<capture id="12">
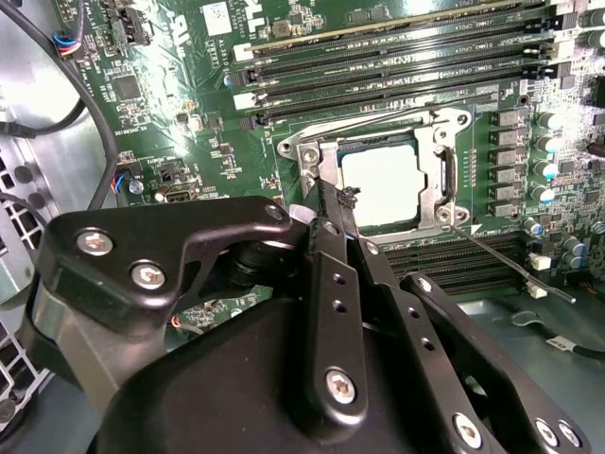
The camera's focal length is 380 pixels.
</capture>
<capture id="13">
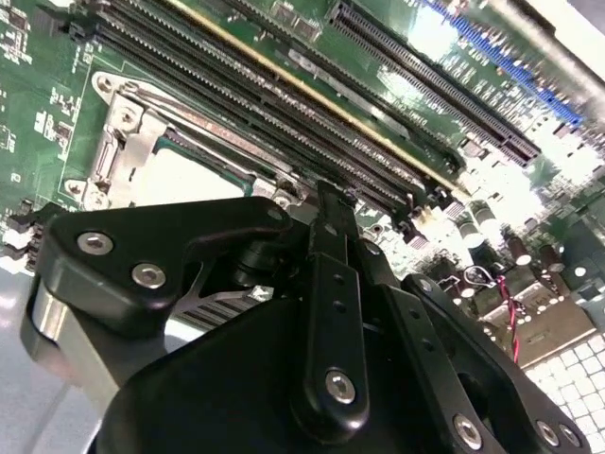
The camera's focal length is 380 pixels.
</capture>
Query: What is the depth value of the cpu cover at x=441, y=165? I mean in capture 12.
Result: 20.0 cm.
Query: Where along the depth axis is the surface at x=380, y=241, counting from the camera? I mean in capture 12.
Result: 22.4 cm.
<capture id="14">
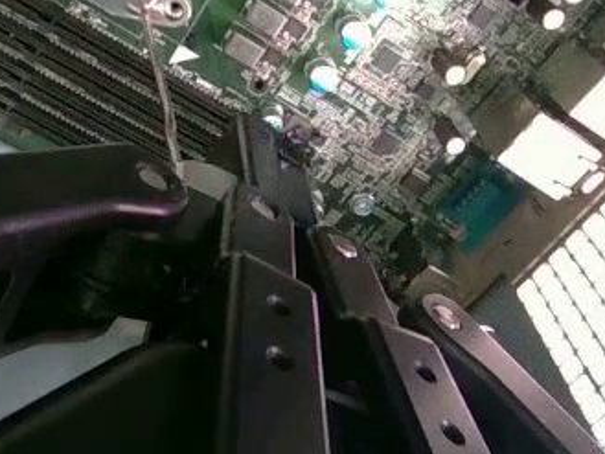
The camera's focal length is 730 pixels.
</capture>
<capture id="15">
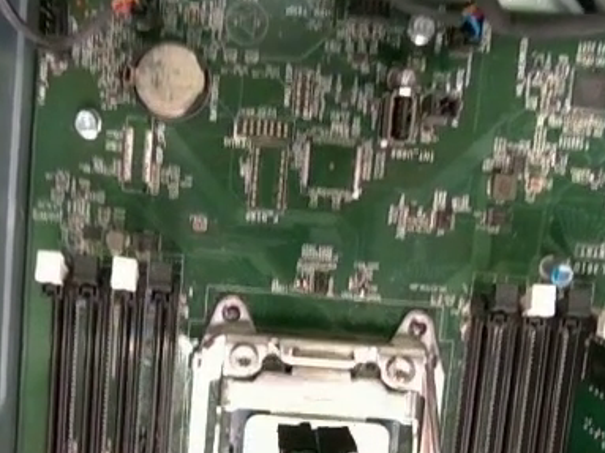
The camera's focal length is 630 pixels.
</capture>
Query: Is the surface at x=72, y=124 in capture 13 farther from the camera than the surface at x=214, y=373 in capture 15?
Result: No.
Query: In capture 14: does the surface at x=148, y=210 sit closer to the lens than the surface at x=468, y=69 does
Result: Yes.
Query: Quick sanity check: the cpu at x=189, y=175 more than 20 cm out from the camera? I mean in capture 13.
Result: No.
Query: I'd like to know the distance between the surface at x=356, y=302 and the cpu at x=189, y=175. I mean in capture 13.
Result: 9.6 cm.
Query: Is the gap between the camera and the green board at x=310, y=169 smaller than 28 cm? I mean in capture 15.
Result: Yes.
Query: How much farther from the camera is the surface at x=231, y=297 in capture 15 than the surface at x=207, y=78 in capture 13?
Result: 5.3 cm.
